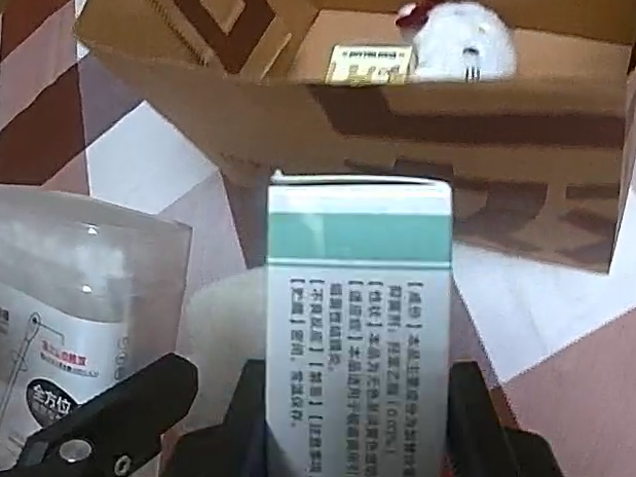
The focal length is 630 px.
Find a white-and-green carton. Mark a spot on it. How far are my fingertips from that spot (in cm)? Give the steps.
Where the fingertips would meet: pixel (363, 383), depth ≈ 12.9 cm
White-and-green carton: pixel (356, 414), depth ≈ 9.9 cm
Ahead = object depth − fingertip depth = 9.9 − 12.9 = -3.0 cm
Right of the fingertips ≈ -0.1 cm
Down from the fingertips ≈ -0.3 cm
Total distance = √(ahead² + right² + down²) = √((-3.0)² + (-0.1)² + (-0.3)²) = 3.0 cm
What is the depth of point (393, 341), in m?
0.099
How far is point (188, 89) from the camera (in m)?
0.235
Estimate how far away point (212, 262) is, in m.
0.371
